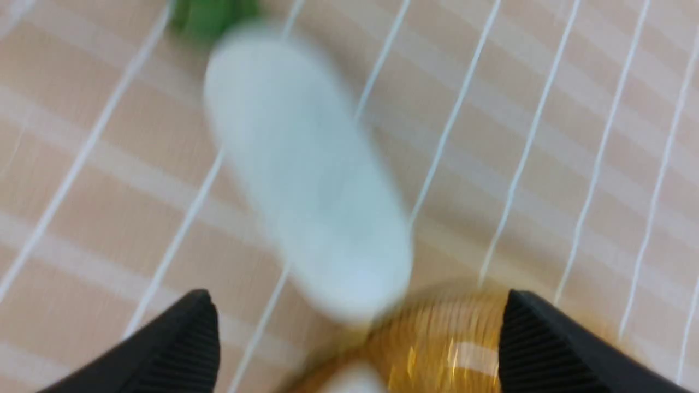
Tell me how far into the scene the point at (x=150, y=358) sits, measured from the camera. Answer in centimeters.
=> 8.4 centimeters or so.
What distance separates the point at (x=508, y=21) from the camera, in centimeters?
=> Maybe 27.3 centimeters.
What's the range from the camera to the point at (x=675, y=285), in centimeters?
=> 29.7 centimeters from the camera.
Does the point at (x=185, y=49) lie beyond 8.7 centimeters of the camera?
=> Yes.
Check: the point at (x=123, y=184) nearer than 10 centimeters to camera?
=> No.
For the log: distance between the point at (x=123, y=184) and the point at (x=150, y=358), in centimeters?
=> Roughly 13.1 centimeters.
